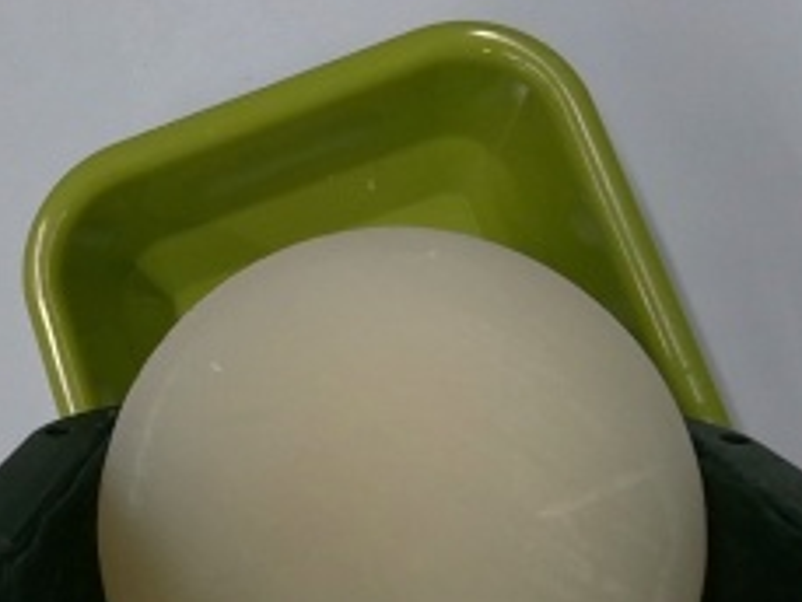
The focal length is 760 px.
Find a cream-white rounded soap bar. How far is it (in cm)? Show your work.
Position in the image: (404, 512)
Opposite edges: (99, 523), (702, 523)
Size in pixels = 702 − 99 = 603 px
Physical size ≈ 6.0 cm
Depth = focal length × physical size ÷ size in pixels = 760 × 6.0 ÷ 603 = 7.6 cm
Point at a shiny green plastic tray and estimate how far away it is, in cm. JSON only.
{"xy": [436, 131], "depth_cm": 12.8}
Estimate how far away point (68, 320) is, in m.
0.12
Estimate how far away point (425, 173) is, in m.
0.14
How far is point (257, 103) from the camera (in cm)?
11.6
